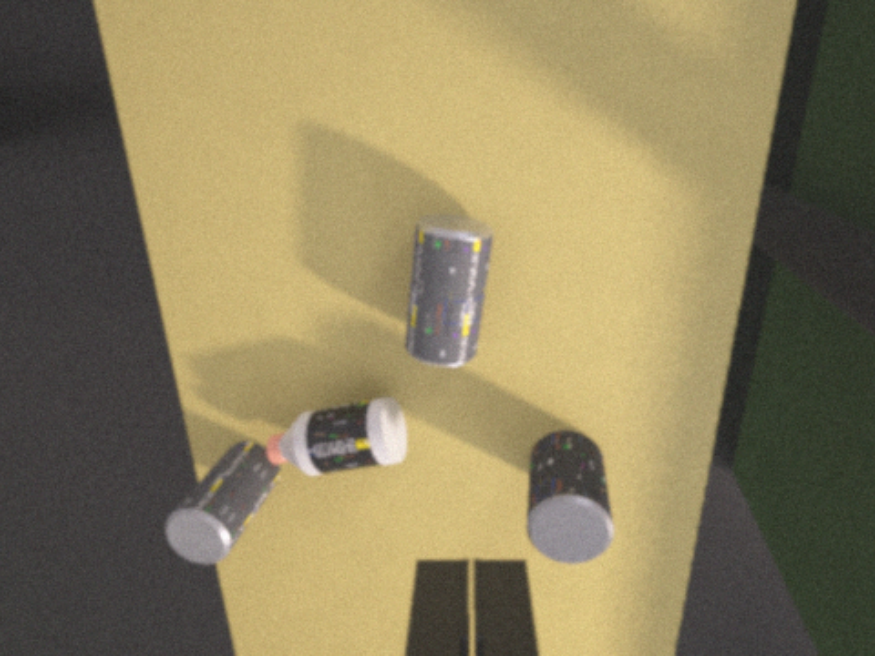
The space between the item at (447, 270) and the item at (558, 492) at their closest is 12 centimeters.
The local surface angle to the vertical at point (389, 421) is 1 deg.
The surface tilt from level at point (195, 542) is 0 deg.
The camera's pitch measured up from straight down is 25 deg.
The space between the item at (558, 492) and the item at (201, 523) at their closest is 28 centimeters.
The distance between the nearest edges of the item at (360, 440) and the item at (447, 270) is 7 centimeters.
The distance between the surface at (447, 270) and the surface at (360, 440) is 19 centimeters.
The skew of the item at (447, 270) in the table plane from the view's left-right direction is 84 deg.
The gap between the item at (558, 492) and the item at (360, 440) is 13 centimeters.
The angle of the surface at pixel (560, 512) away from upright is 89 deg.
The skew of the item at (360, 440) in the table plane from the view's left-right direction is 16 deg.
